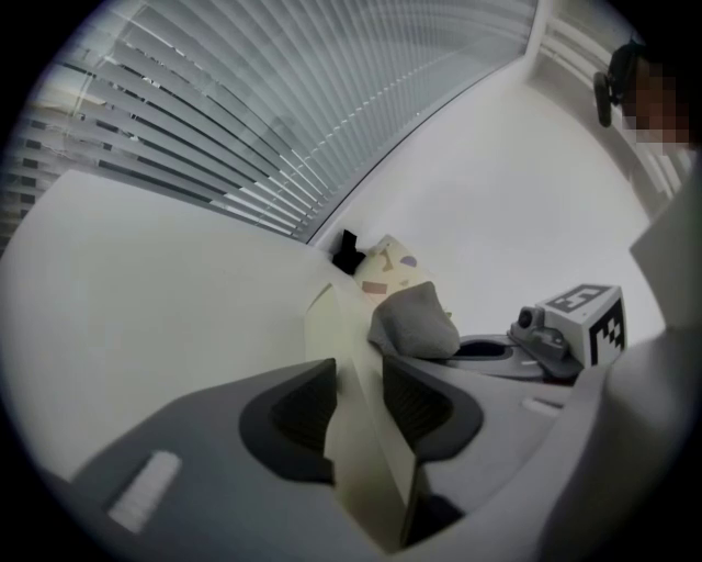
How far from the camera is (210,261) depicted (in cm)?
14.2

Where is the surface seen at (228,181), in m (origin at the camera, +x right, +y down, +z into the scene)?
(-0.215, -0.170, 0.223)

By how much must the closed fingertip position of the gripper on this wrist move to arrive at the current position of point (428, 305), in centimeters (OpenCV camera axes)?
(5.4, -3.2, 1.9)

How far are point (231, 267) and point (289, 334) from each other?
0.101 meters

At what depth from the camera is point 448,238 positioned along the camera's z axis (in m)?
0.601

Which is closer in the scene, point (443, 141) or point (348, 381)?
point (348, 381)

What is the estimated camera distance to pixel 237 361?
0.097m

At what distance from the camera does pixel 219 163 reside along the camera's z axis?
0.617 ft

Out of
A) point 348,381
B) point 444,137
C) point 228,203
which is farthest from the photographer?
point 444,137

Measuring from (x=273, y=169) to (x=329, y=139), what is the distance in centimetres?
13.7

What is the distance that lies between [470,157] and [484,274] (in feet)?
1.714

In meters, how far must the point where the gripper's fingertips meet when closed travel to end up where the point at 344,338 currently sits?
0.019

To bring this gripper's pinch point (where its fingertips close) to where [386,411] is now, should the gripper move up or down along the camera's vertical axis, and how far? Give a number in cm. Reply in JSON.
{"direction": "down", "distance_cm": 3.2}

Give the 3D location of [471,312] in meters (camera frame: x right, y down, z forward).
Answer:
(0.467, 0.130, 0.565)

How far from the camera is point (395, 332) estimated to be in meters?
0.137

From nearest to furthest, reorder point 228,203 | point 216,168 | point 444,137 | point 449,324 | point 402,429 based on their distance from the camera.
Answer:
point 402,429 → point 449,324 → point 216,168 → point 228,203 → point 444,137

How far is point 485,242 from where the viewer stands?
545 millimetres

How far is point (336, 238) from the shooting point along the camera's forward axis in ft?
1.751

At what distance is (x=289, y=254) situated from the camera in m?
0.317

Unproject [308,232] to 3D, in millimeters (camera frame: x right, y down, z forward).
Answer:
(-126, -136, 457)

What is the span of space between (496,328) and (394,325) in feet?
2.236

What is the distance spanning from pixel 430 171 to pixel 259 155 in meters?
0.683

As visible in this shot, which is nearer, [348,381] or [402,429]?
[402,429]

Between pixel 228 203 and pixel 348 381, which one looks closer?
pixel 348 381

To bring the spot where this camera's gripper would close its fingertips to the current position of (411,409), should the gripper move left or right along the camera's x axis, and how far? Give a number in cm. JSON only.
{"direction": "right", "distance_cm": 2.2}

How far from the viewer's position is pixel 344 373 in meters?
0.111

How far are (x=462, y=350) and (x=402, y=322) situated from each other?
0.074 meters
